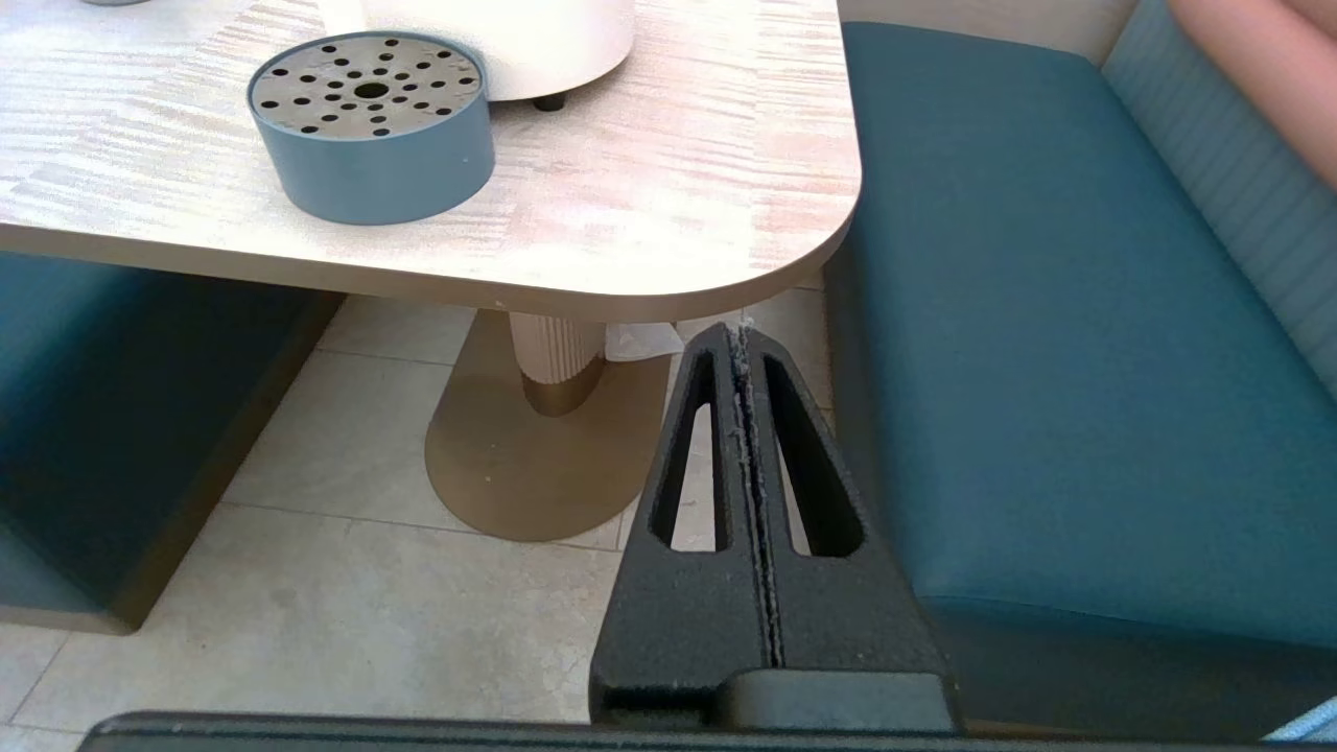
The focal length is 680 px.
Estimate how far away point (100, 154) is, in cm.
38.5
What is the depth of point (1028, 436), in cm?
68.1
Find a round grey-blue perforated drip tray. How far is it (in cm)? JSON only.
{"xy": [369, 100], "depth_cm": 35.6}
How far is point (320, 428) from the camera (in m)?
1.153
